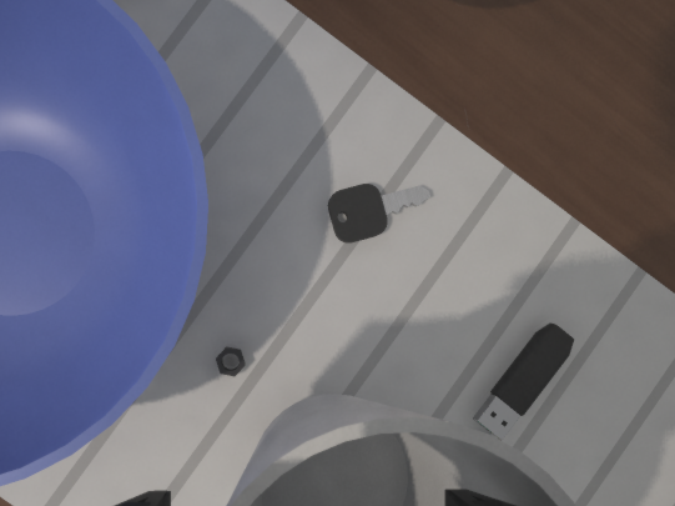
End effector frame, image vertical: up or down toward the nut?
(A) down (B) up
(B)
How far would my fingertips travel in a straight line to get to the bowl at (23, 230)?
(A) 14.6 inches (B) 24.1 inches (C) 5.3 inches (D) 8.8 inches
(C)
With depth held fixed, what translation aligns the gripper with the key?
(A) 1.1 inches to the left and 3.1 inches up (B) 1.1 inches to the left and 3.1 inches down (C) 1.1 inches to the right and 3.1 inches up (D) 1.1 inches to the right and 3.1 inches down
(C)
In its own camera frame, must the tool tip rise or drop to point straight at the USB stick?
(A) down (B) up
(B)
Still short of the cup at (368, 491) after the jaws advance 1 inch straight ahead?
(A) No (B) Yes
(B)
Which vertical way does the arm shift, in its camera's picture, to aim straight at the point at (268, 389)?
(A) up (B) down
(A)
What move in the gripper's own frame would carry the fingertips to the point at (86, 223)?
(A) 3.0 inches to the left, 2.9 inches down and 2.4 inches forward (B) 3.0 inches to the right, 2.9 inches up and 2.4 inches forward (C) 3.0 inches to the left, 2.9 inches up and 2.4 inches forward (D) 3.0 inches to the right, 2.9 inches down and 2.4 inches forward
(C)
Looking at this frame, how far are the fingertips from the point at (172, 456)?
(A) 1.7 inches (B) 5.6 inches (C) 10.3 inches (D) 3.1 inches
(D)
